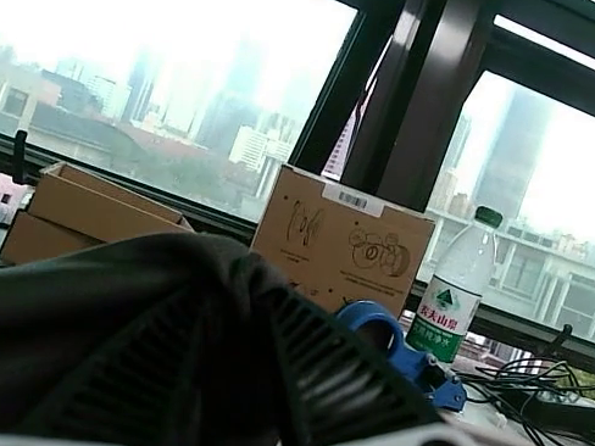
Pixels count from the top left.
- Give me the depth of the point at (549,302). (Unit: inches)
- approximately 36.7 inches
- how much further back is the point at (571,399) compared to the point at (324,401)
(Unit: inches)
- approximately 24.7 inches
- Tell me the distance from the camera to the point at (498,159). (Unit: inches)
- approximately 34.2 inches
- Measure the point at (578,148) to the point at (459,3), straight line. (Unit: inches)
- approximately 14.1 inches
